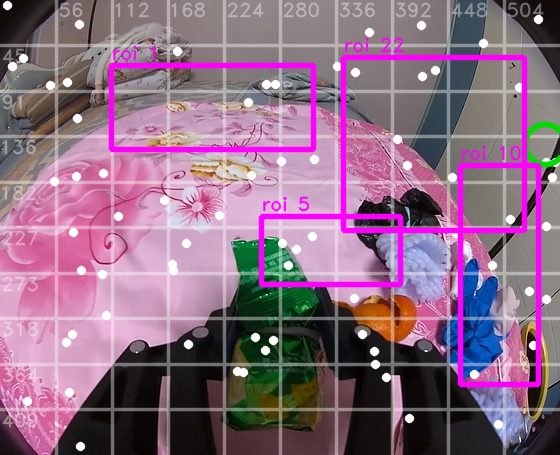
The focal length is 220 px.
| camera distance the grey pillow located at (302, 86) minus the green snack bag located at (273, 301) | 74.7 cm |
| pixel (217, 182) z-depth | 23.6 cm |
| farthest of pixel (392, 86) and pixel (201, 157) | Pixel (392, 86) |
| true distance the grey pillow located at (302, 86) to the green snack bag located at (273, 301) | 106.5 cm |
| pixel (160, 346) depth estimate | 7.2 cm |
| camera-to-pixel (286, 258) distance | 10.0 cm |
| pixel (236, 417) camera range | 5.9 cm |
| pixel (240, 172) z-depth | 25.6 cm |
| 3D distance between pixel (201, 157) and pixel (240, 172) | 7.3 cm |
